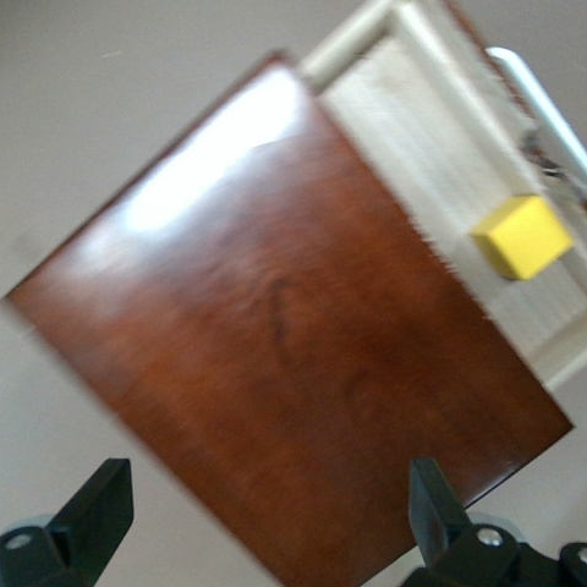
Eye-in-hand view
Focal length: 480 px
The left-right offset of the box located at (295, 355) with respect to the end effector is 8 mm to the right.
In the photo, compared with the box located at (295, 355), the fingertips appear lower.
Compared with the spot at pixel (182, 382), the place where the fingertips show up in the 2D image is lower.
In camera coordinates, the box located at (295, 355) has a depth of 337 mm.
